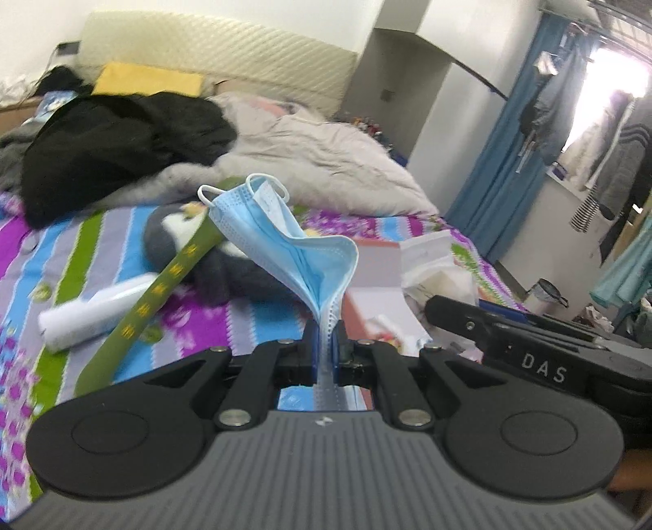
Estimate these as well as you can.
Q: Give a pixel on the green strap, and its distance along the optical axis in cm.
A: [163, 285], 37 cm
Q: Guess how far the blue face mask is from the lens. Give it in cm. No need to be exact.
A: 16
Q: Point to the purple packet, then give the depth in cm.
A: No purple packet in this image
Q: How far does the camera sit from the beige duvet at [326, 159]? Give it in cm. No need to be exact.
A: 104
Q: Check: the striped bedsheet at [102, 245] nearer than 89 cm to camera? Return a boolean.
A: True
